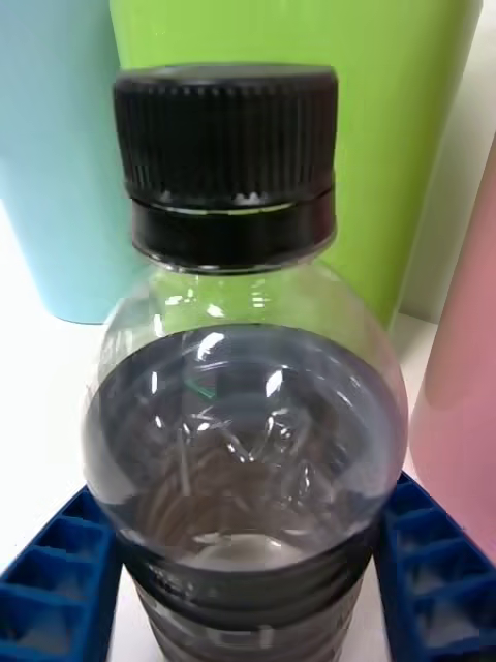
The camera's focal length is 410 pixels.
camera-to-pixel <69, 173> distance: 253 millimeters.
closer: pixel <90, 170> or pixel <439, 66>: Pixel <439, 66>.
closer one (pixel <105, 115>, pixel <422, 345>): Pixel <105, 115>.
